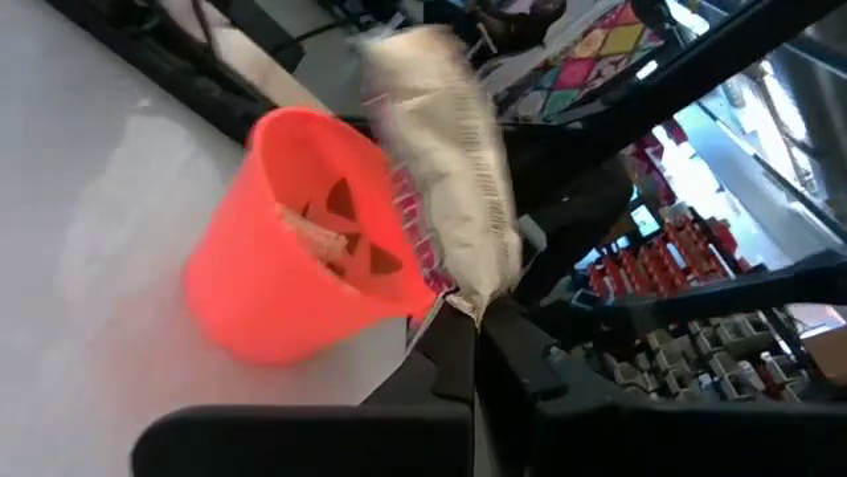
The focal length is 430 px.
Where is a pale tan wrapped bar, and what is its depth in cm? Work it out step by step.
Location: (444, 172)
Edge pixels: (394, 30), (509, 288)
Size in pixels = √((509 − 394)² + (288 − 30)²) = 282 px
True size ≈ 7.2 cm
Distance from the camera = focal length × true size ÷ size in pixels = 430 × 7.2 ÷ 282 = 11.0 cm
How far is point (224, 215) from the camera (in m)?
0.250
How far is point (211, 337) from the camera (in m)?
0.273
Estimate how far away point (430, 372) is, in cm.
6.5
